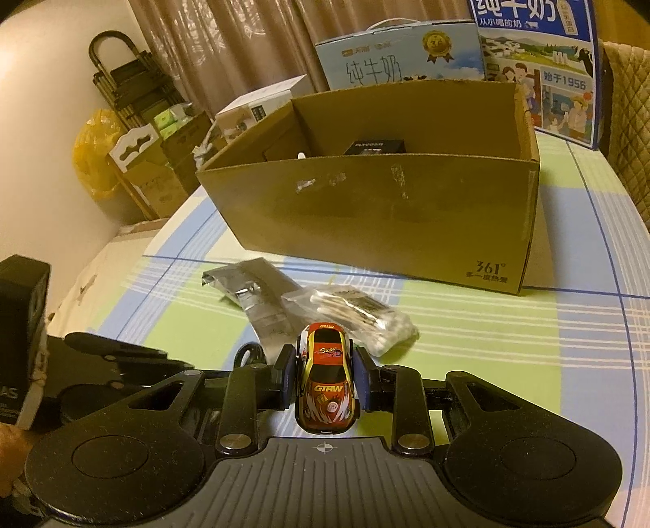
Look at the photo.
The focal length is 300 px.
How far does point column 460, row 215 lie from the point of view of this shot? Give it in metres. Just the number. 0.19
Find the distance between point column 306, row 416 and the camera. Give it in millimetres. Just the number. 117
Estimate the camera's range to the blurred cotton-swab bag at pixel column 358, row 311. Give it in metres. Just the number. 0.23
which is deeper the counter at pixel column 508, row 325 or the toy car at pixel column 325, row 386 counter
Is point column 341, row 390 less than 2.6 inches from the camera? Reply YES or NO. NO.
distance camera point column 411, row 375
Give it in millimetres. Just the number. 91
